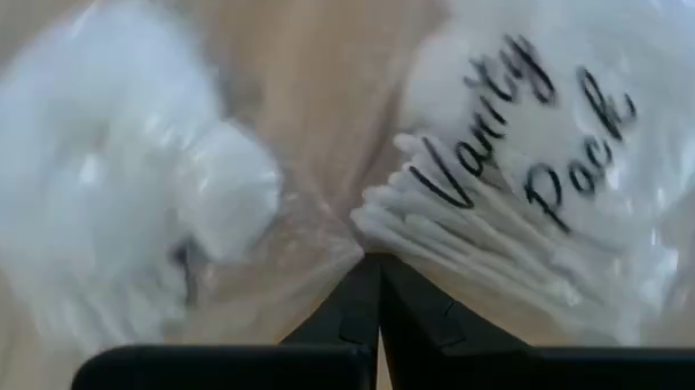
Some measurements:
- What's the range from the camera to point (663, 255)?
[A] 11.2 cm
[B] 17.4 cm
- A
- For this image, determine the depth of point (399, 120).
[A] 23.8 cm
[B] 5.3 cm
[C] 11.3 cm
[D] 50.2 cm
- C
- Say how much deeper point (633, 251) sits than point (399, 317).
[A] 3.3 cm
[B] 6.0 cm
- A
